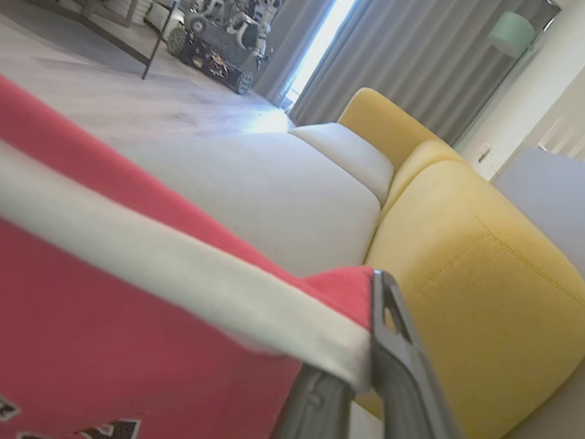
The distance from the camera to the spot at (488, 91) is 3.35 metres.
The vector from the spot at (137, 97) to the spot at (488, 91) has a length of 2.86 metres.
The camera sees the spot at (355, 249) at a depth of 1.04 metres.
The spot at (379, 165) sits 2.32 metres from the camera.
